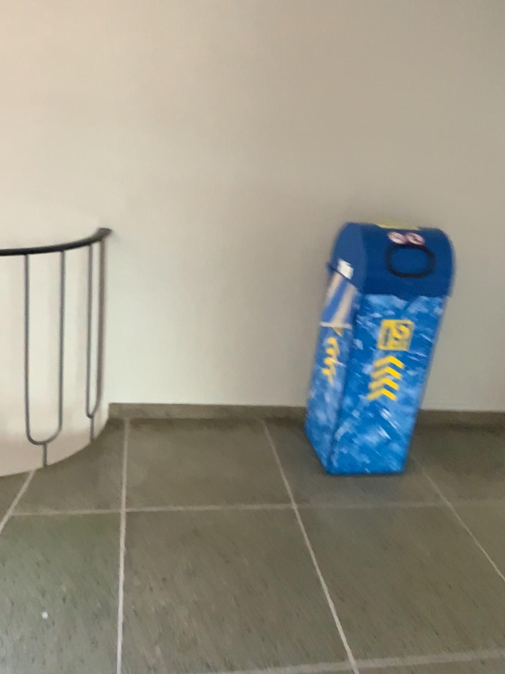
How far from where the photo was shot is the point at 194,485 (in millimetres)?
2473

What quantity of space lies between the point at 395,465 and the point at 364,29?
1856mm

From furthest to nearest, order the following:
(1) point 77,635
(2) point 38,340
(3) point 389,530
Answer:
(2) point 38,340 → (3) point 389,530 → (1) point 77,635

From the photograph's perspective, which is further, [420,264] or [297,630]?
[420,264]

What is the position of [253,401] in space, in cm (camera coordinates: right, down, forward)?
(0, 32, 299)

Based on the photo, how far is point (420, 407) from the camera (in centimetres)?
321

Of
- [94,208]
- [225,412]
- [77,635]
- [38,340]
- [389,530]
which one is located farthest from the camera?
[225,412]

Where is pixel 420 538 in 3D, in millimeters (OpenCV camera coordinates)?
(647, 774, 2317)

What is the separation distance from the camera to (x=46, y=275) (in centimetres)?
260

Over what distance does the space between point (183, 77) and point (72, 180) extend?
24.4 inches

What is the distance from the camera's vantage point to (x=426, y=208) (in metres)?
2.77

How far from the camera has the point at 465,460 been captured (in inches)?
115

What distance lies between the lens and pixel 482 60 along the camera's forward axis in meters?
2.56

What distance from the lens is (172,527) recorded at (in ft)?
7.29

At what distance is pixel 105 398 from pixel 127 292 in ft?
1.75

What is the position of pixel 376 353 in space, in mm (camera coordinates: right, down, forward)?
(507, 69, 2461)

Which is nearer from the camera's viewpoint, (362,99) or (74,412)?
(362,99)

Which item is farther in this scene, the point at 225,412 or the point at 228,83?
the point at 225,412

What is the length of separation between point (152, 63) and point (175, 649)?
2.08 metres

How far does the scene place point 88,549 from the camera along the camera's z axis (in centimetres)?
207

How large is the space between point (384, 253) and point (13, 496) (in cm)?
171

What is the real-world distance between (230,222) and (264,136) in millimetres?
393

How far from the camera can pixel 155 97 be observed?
7.84ft
